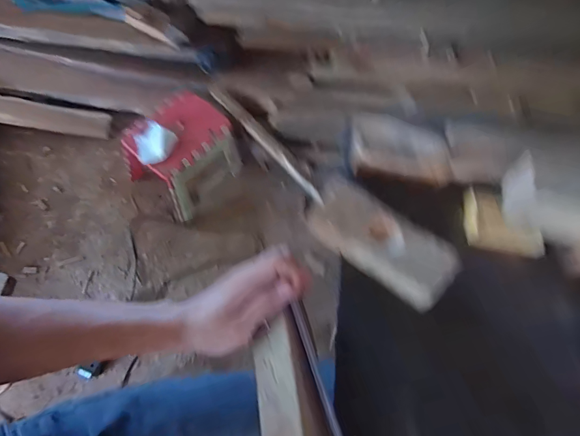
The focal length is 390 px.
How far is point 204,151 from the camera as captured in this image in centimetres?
108.5

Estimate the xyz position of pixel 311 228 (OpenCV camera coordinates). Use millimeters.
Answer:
(21, 12, 395)

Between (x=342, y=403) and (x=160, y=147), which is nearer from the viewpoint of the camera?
(x=342, y=403)

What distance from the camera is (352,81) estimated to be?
1193 millimetres

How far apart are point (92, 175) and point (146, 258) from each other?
0.344 m

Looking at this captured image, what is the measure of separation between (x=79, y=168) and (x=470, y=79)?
1.184m

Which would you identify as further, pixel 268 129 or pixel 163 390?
pixel 268 129

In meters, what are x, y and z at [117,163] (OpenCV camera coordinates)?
(-0.548, -0.169, 1.229)

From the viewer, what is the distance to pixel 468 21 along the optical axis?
1095 millimetres

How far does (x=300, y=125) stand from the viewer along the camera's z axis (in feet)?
4.052

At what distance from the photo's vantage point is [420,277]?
359 mm

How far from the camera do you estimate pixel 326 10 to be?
3.762 ft

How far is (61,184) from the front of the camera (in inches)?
47.90

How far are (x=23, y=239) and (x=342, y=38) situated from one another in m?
1.104

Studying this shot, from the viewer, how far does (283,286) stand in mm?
346

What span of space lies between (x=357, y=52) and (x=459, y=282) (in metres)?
0.947

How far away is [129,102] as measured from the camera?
138.4 centimetres

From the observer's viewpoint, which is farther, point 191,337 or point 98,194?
point 98,194

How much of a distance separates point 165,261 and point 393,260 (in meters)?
0.880

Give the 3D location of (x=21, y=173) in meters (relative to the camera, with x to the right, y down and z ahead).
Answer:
(-0.856, -0.140, 1.209)

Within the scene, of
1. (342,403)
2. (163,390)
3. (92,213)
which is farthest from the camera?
(92,213)

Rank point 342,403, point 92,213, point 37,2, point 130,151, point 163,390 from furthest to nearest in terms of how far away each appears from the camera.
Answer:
point 37,2, point 92,213, point 130,151, point 163,390, point 342,403

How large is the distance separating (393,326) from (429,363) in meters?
0.044
